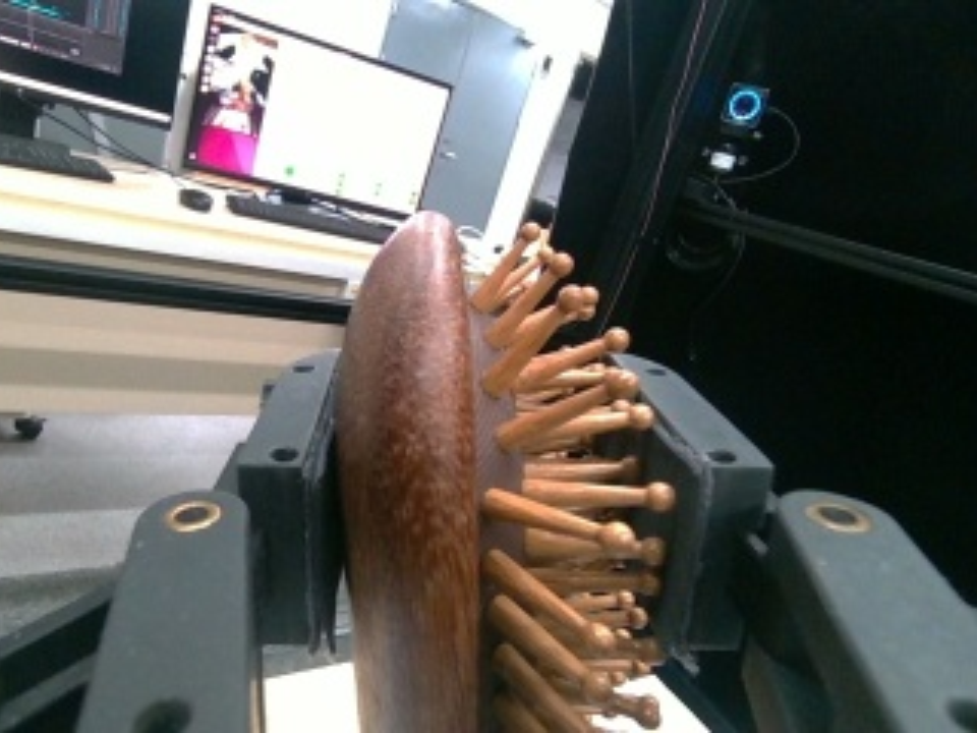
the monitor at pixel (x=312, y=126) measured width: 0.35 m.
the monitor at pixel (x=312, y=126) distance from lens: 1.61 m.
